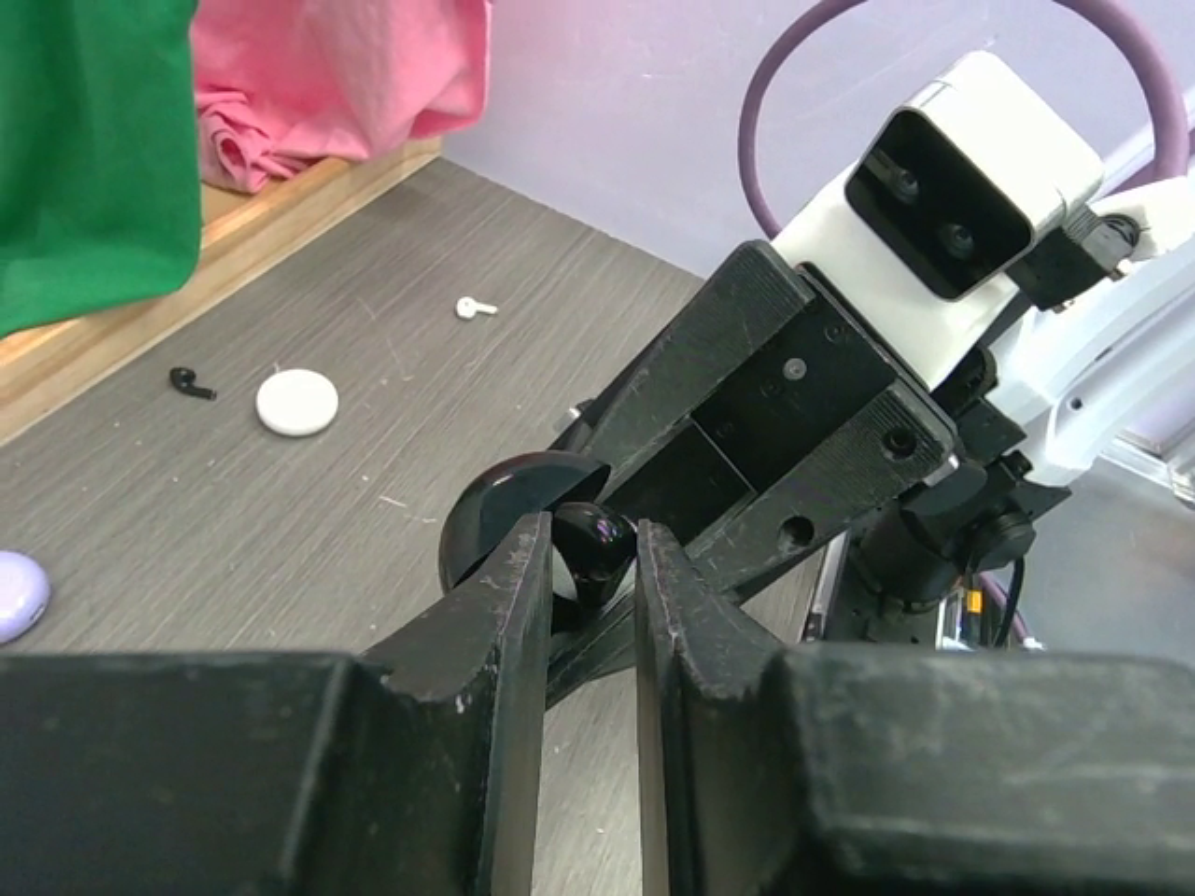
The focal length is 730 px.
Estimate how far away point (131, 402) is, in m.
0.46
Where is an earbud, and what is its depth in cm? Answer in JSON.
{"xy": [180, 374], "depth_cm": 46.7}
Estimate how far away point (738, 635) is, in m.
0.09
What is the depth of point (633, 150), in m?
0.69
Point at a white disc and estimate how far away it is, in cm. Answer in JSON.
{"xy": [295, 400], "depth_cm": 46.7}
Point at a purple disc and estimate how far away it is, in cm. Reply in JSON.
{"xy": [23, 579], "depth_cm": 35.2}
